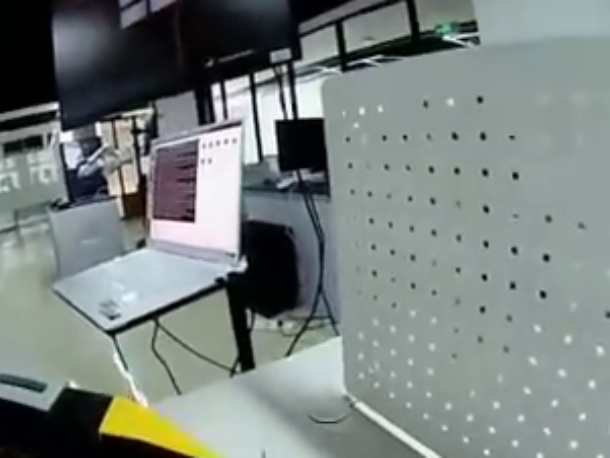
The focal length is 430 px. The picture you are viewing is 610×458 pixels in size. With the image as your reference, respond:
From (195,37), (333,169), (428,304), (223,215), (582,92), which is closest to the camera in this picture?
(582,92)

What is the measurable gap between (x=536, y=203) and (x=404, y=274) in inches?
5.96

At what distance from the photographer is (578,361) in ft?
0.776

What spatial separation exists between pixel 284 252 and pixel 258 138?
2805 millimetres

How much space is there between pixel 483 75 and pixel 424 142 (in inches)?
3.08

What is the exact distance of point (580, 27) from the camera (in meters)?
1.975

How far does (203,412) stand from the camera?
491 mm

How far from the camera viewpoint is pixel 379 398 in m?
0.439

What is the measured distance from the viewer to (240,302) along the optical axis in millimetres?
854

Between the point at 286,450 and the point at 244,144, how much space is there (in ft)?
1.534

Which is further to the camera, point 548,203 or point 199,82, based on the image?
point 199,82

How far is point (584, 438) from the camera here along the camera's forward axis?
0.230 m

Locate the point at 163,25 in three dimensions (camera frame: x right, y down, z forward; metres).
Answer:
(-0.216, -0.335, 0.610)

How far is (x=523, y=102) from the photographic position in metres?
0.246

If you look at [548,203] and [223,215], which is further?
[223,215]

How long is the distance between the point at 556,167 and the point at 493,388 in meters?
0.178

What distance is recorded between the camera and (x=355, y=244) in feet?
1.421

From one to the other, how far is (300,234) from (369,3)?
9.174ft

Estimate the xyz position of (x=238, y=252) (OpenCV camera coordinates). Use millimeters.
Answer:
(-108, 37, 688)

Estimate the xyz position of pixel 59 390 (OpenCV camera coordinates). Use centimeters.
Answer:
(-9.4, 6.1, 13.7)

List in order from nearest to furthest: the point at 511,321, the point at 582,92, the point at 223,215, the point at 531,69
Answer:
the point at 582,92
the point at 531,69
the point at 511,321
the point at 223,215

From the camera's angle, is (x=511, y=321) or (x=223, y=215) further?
(x=223, y=215)

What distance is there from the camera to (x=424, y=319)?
1.196 feet
